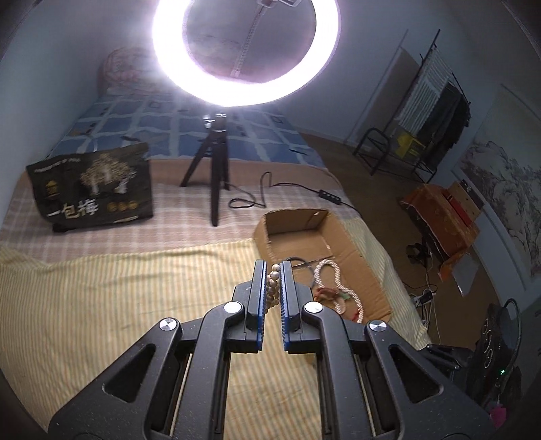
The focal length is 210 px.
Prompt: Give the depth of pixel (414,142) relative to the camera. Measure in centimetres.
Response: 175 cm

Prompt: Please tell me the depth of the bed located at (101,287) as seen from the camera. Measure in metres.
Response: 0.22 m

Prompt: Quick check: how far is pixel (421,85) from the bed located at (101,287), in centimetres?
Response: 232 cm

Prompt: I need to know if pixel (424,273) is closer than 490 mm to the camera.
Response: nope

